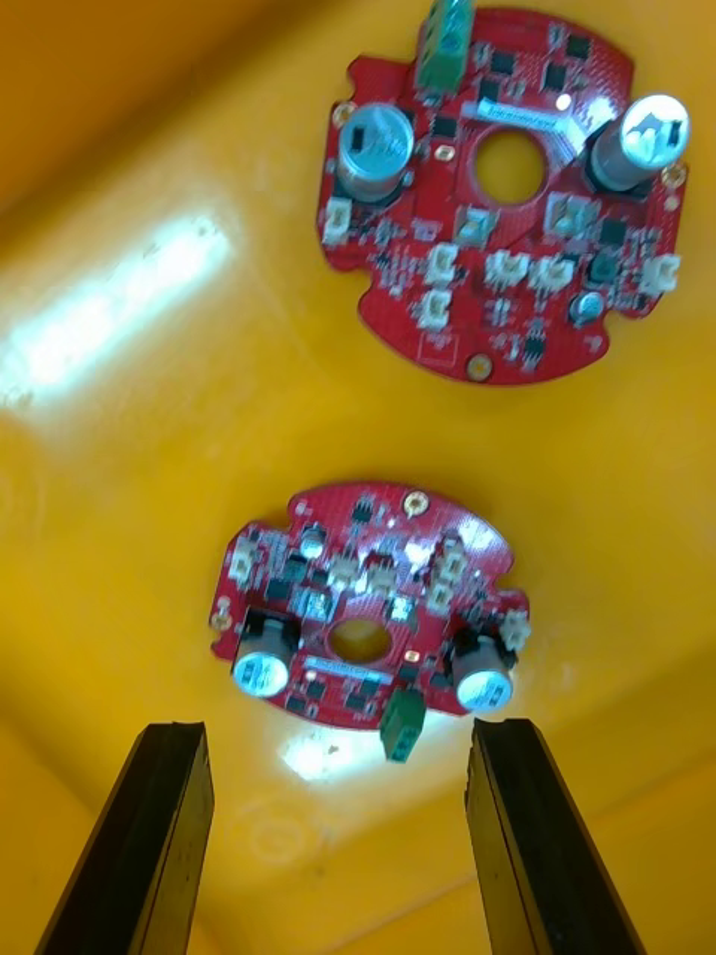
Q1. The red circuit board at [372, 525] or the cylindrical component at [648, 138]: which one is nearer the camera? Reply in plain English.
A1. Pretty sure it's the cylindrical component.

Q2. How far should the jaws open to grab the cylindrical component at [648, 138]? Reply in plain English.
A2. roughly 15 mm

